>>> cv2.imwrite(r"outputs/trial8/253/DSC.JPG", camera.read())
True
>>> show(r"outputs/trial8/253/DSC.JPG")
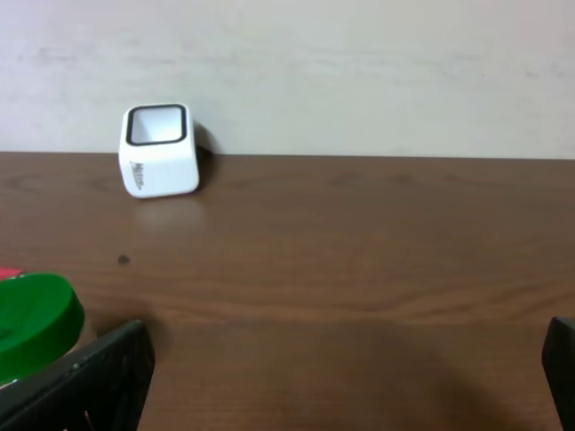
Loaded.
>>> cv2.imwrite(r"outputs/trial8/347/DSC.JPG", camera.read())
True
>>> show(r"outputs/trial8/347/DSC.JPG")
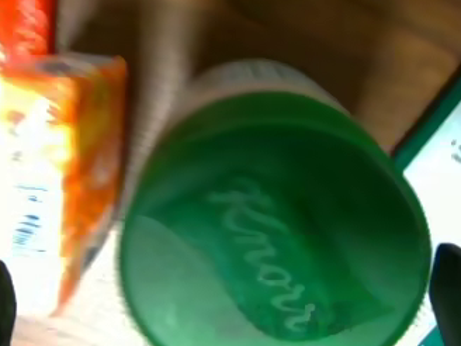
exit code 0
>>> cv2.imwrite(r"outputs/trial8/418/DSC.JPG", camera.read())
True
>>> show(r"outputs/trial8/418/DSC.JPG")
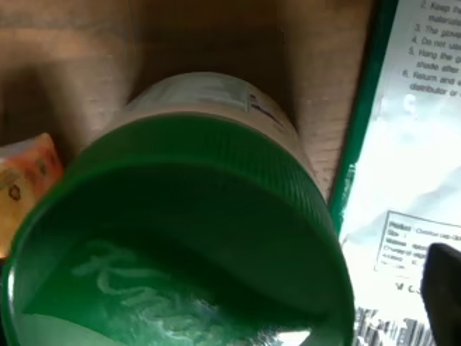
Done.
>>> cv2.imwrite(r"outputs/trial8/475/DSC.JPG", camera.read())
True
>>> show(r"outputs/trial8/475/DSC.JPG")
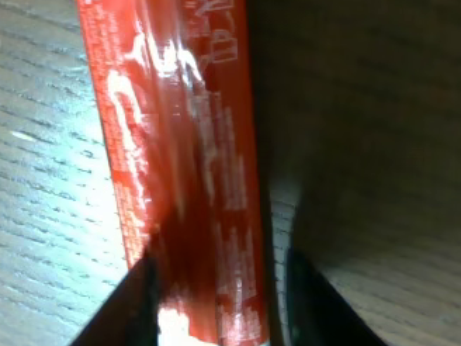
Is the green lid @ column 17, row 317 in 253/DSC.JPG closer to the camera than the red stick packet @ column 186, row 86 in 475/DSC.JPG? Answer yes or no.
no
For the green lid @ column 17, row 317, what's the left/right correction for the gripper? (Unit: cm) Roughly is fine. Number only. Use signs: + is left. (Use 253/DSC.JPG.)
18
